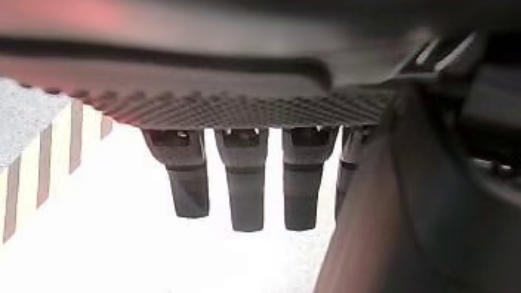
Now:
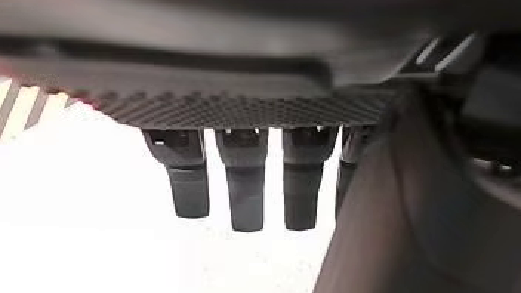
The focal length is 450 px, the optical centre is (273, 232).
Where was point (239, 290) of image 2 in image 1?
out of view
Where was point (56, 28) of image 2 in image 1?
on the gripper
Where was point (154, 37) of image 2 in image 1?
on the gripper
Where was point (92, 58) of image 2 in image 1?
on the gripper
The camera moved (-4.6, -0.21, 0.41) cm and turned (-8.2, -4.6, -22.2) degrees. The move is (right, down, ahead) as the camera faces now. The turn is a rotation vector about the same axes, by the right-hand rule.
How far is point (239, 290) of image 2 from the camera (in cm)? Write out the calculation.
Same point in image 1: out of view, so can't triangulate
Depth by eye ~ 54.2 cm
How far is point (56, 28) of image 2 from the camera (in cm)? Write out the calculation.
Same point in image 1: it moves with the camera, so can't triangulate
Depth by eye ~ 5.6 cm
